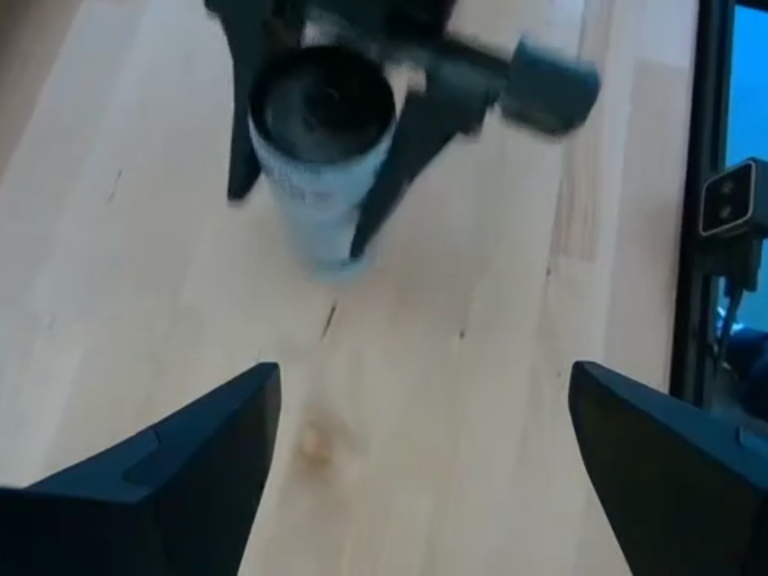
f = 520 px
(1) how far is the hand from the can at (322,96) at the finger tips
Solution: 130 mm
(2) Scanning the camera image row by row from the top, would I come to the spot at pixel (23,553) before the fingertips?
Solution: no
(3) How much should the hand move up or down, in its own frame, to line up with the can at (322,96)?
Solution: up: 59 mm
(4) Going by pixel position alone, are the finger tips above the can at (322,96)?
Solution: no
